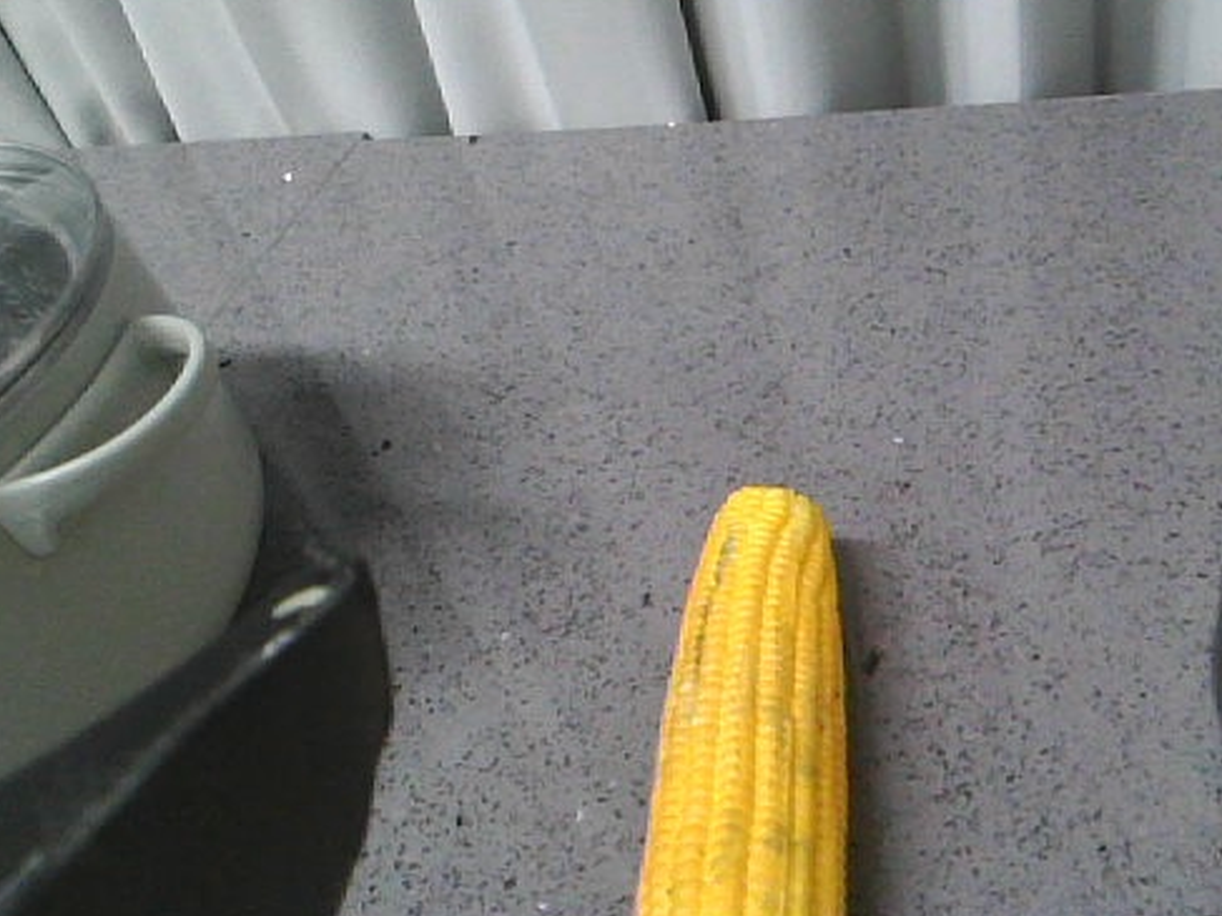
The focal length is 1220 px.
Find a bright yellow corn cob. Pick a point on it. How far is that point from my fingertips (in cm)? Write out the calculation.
Where the fingertips would meet: pixel (799, 631), depth ≈ 11.7 cm
Bright yellow corn cob: pixel (751, 786), depth ≈ 29.7 cm
Forward = object depth - fingertip depth = 29.7 - 11.7 = 18.0 cm
Right of the fingertips ≈ -1.1 cm
Down from the fingertips ≈ 8.6 cm
Distance = √(forward² + right² + down²) = √(18.0² + (-1.1)² + 8.6²) = 20.0 cm
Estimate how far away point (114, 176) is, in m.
0.719
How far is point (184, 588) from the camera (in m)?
0.378
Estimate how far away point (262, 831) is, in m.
0.093
